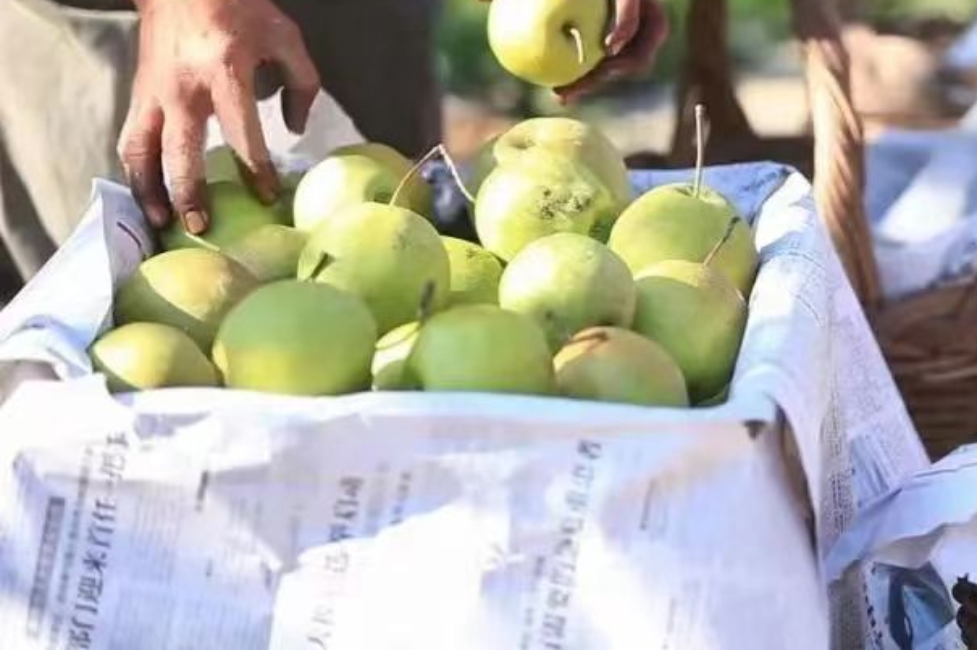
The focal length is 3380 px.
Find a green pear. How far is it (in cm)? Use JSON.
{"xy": [297, 341], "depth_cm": 163.1}
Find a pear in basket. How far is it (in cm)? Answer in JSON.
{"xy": [687, 228], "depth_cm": 180.7}
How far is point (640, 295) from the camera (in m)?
1.738
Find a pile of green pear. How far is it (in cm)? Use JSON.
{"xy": [444, 292], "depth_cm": 176.1}
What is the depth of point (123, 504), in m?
1.590
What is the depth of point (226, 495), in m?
1.587
